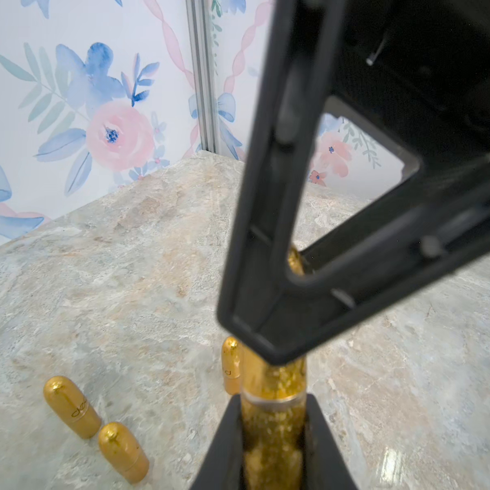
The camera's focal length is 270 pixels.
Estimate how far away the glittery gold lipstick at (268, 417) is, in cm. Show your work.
True span ≈ 1.7 cm
Edges: (242, 418), (305, 416)
Span in pixels = √((305 − 242)² + (418 − 416)²) = 63 px
Depth = focal length × true span / span in pixels = 270 × 1.7 / 63 = 7.3 cm
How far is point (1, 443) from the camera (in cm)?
23.1
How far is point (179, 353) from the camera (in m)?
0.30
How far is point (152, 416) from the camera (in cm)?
25.2
